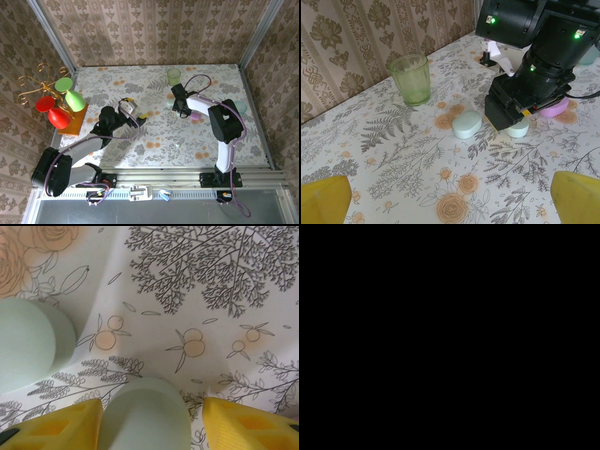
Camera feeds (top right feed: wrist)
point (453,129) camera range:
35 centimeters
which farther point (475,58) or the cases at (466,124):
Point (475,58)
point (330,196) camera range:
8 centimeters
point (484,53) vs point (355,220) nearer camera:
Point (355,220)
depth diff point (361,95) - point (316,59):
8 centimeters
